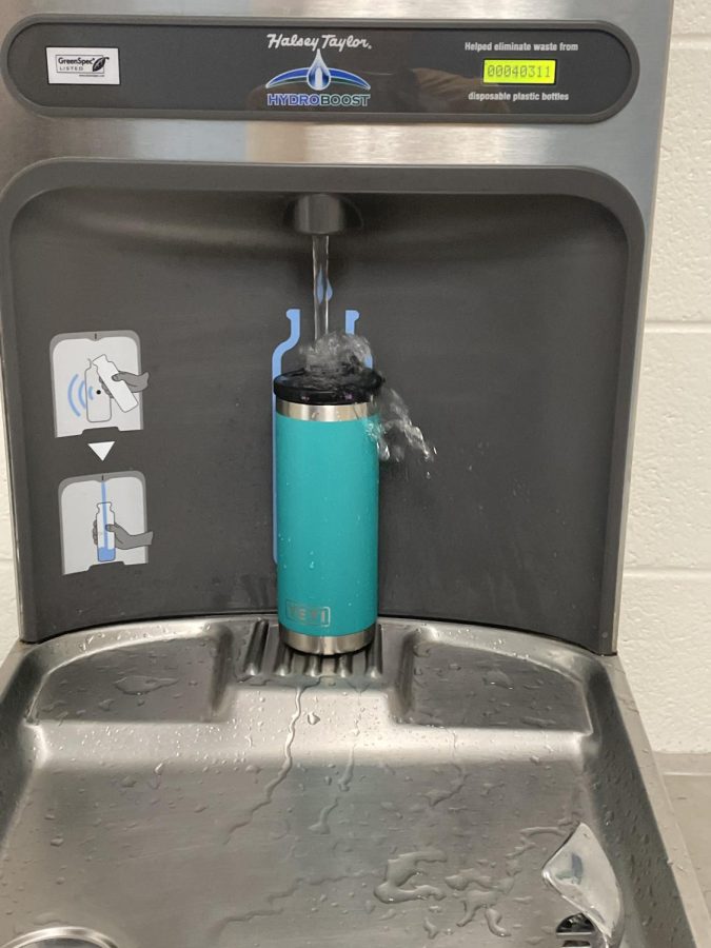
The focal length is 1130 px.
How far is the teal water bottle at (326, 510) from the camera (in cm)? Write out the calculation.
Edge pixels: (328, 372), (326, 656)
Actual span ≈ 21.1 cm
Apparent span = sqrt((328 - 326)^2 + (656 - 372)^2) = 284 px
Distance = focal length * actual span / apparent span = 1130 * 21.1 / 284 = 84.0 cm
